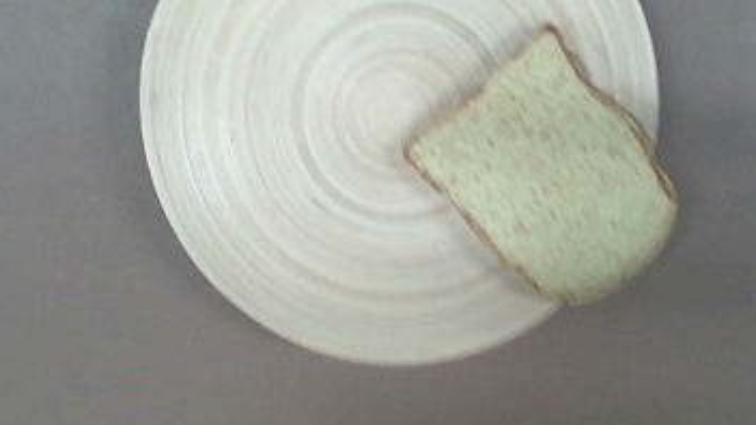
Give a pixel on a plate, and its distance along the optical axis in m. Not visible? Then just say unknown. 311,119, 0.51 meters
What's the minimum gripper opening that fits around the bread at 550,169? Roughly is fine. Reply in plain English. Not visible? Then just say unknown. For the bread at 550,169, the width is 0.14 meters.
